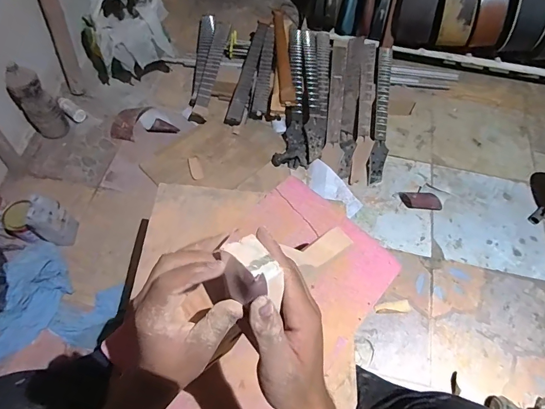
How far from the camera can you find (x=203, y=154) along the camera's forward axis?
4.559ft

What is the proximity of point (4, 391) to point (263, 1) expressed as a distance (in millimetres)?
1937

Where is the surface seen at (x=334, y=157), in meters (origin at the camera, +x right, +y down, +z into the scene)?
(0.230, -0.176, 1.353)

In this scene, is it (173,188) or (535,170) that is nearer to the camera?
(173,188)

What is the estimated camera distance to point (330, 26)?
5.198 ft

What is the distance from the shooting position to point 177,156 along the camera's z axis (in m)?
1.371

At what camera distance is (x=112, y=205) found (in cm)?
129.6

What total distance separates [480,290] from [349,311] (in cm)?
67.6

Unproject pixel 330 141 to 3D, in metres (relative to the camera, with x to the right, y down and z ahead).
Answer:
(0.217, -0.233, 1.363)

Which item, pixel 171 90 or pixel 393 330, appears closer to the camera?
pixel 393 330

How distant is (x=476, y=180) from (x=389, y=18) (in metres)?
0.752

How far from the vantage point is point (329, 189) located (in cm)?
133.0

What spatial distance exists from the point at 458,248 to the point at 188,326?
1.173 metres

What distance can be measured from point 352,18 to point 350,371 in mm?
1450

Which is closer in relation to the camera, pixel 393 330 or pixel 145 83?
pixel 393 330

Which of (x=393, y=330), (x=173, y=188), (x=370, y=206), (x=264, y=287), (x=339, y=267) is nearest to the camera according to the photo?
(x=264, y=287)

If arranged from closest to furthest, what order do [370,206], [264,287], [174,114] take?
[264,287]
[370,206]
[174,114]

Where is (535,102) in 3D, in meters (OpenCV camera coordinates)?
(1.147, -0.446, 1.597)

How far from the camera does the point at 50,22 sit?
1328 millimetres

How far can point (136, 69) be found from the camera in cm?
147.1

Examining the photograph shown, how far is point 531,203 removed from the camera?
1.325 m

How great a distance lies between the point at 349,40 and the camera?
5.220 ft

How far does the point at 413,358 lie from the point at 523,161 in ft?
2.978
